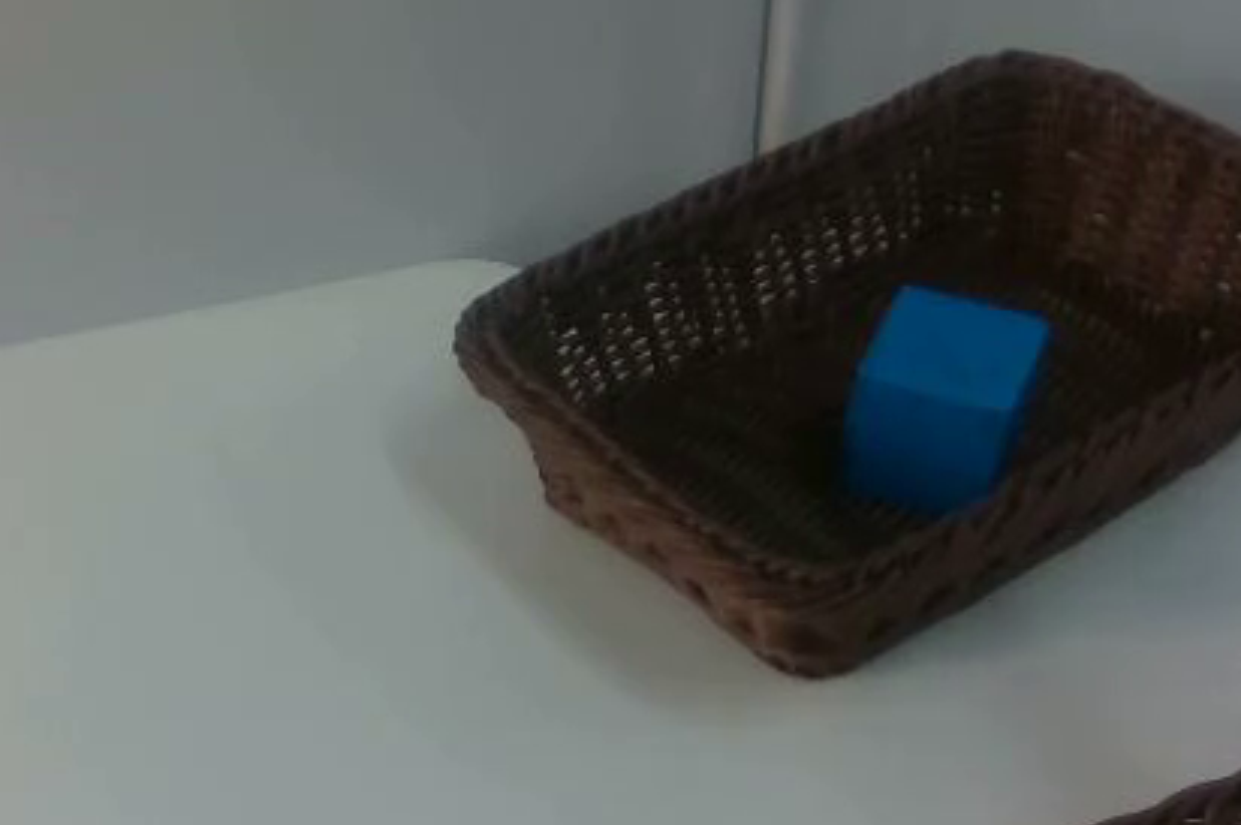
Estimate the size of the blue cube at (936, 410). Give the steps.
Real size: about 6.9 cm
Edges: (910, 506), (967, 300)
Apparent size = sqrt((967 - 910)^2 + (506 - 300)^2) = 214 px
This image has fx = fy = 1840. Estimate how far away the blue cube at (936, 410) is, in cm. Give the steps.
Distance from the camera = focal length * real size / apparent size = 1840 * 6.9 / 214 = 59.3 cm
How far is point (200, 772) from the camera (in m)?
0.59
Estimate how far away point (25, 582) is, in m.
0.66
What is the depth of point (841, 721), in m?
0.58
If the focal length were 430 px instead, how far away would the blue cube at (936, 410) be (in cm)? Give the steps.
Distance from the camera = focal length * real size / apparent size = 430 * 6.9 / 214 = 13.9 cm
